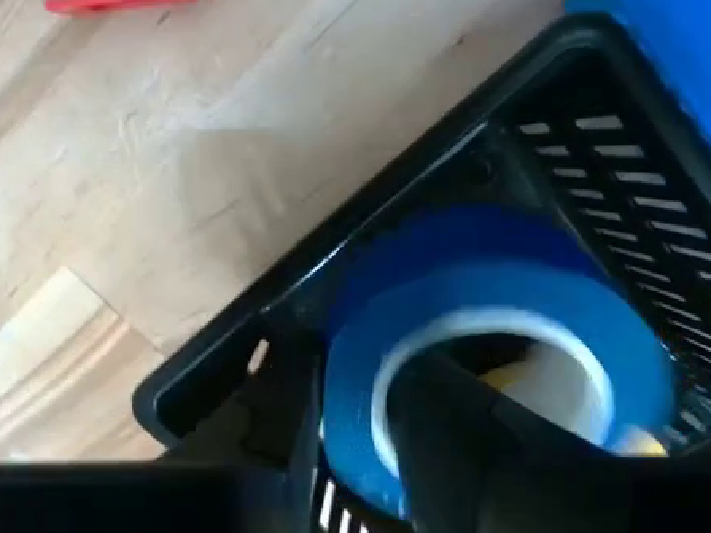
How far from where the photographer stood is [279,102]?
0.435 feet

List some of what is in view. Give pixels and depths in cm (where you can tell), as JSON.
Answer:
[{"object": "blue tape roll", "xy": [487, 323], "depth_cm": 8.5}, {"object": "black bin", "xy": [264, 331]}]

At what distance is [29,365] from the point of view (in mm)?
159

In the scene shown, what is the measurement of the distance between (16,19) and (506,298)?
0.136 metres

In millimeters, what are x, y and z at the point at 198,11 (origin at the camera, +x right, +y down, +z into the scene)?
(-40, -64, 124)

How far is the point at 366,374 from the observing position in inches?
3.46

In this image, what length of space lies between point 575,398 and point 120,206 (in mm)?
122

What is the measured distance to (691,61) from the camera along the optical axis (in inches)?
5.02

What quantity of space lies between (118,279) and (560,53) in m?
0.129

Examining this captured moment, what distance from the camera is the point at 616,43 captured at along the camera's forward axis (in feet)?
0.254

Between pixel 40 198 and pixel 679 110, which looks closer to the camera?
pixel 679 110

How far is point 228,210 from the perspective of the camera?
0.142 metres

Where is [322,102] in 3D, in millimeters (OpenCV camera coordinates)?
(-9, -43, 133)

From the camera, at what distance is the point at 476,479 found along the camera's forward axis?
0.210 feet

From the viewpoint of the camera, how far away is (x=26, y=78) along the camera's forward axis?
12.8cm

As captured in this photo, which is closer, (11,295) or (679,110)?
(679,110)

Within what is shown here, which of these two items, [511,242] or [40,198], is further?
[40,198]

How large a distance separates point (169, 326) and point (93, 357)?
2.9cm
